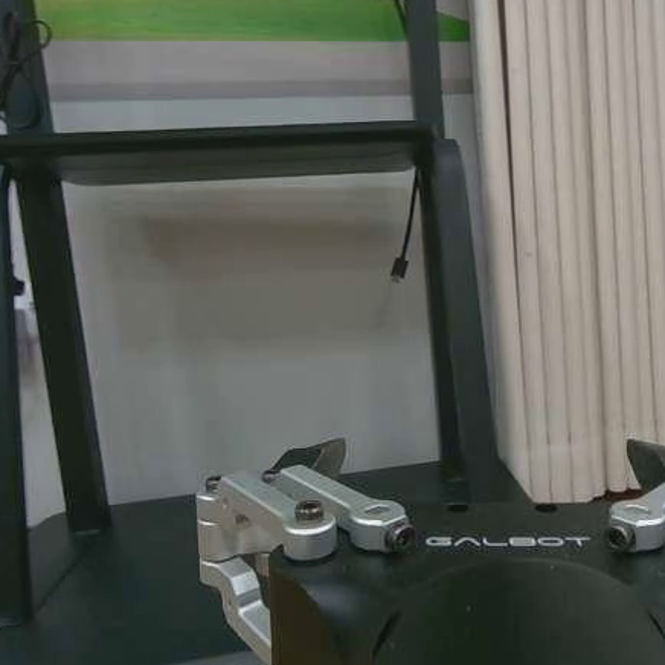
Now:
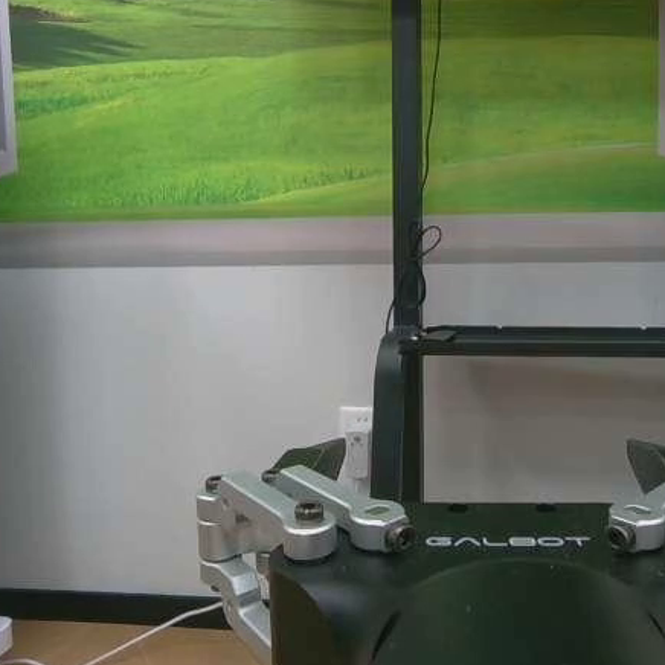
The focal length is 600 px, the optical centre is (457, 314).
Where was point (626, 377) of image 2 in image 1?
[325, 224]
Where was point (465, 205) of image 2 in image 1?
[112, 29]
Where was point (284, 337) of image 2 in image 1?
out of view
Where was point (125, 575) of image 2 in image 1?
out of view
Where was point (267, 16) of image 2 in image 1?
out of view
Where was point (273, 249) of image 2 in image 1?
out of view
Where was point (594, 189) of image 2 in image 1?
[267, 14]
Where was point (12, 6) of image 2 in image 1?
out of view
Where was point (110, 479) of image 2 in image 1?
out of view
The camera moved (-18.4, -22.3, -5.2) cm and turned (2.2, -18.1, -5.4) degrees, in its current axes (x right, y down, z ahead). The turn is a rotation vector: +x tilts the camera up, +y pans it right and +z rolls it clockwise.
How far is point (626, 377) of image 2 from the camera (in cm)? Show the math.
In image 1: (325, 224)
Lens distortion: small
With the camera's turn undone = (325, 224) rotated by (-2.2, 18.1, 5.4) degrees = (525, 246)
Parallax in y = 246 - 377 = -131 px
Pixels from centre = 246 - 314 = -68 px
Depth = (focal length · move down - pixels from centre · move ahead) / parallax = (600 · (-22.3) - (-68) · (-5.2)) / (-131) = (-13380 - 353.6) / (-131) = -13733.6 / (-131) = 104.8 cm
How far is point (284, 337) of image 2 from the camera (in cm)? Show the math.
In image 1: out of view, so can't triangulate
Depth by eye ≈ 108.6 cm
